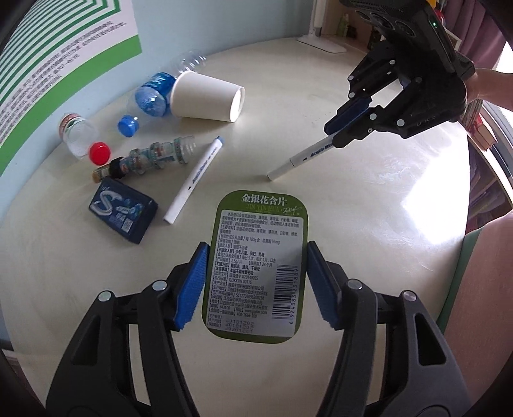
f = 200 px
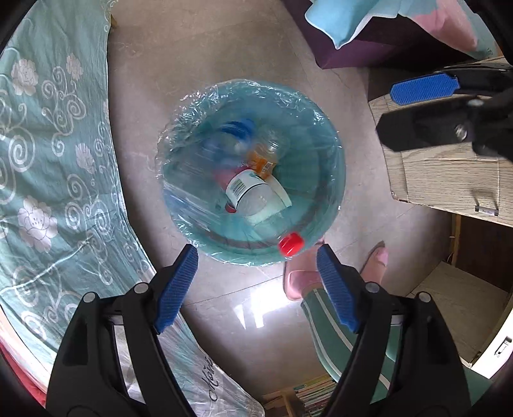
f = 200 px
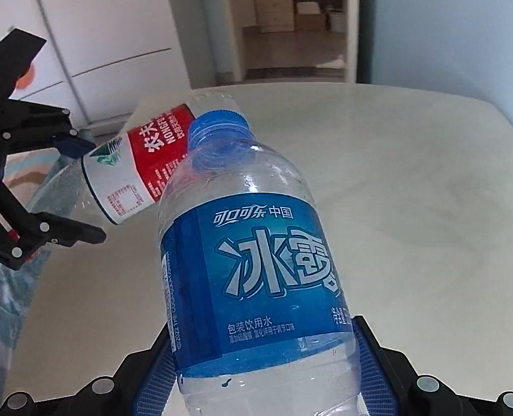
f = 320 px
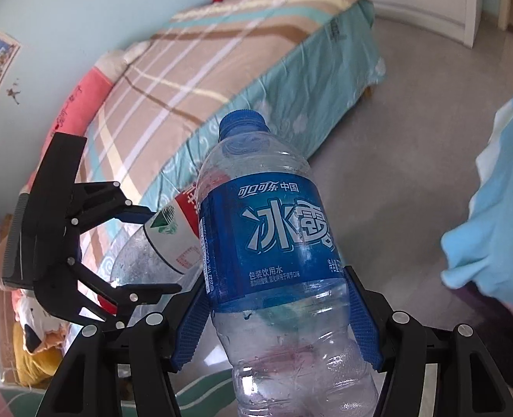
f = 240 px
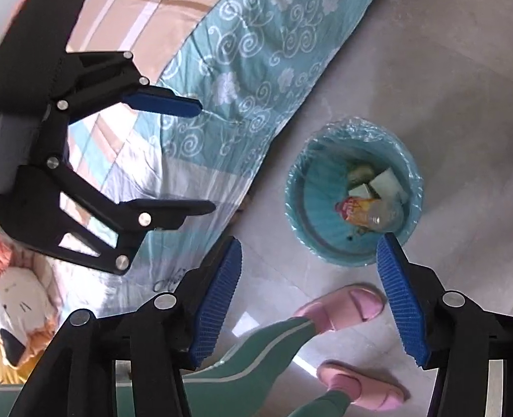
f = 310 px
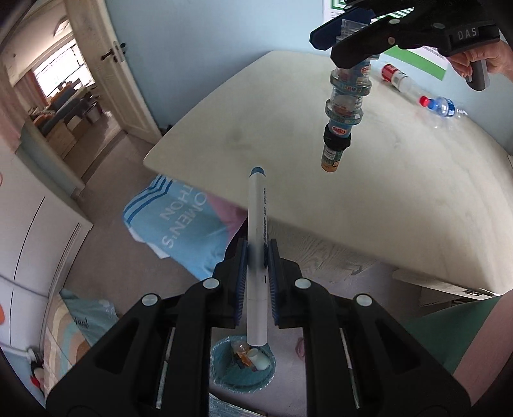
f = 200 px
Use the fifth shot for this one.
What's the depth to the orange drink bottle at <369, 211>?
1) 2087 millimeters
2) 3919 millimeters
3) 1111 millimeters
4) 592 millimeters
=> 4
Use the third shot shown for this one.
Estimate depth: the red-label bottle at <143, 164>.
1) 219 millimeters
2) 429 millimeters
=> 1
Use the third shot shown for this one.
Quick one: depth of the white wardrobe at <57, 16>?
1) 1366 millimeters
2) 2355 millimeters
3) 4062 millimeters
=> 1
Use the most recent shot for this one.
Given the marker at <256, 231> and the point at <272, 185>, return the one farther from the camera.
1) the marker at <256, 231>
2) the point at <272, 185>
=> 2
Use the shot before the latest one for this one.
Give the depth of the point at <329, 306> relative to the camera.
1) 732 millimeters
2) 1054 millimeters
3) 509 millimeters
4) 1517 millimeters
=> 1
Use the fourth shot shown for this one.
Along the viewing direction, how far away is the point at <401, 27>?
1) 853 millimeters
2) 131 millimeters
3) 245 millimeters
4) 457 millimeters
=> 1
